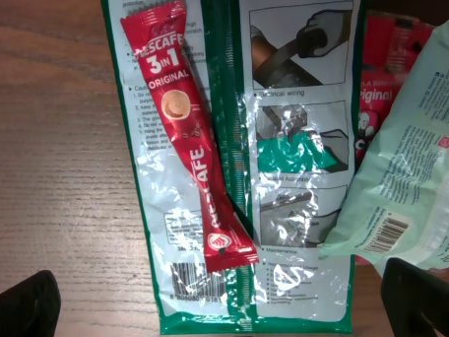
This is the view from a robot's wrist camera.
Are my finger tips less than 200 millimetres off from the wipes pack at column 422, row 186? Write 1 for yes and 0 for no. 1
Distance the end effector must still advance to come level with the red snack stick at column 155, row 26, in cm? 11 centimetres
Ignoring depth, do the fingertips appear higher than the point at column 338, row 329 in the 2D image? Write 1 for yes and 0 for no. 1
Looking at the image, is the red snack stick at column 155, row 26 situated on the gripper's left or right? left
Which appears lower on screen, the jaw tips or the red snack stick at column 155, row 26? the jaw tips
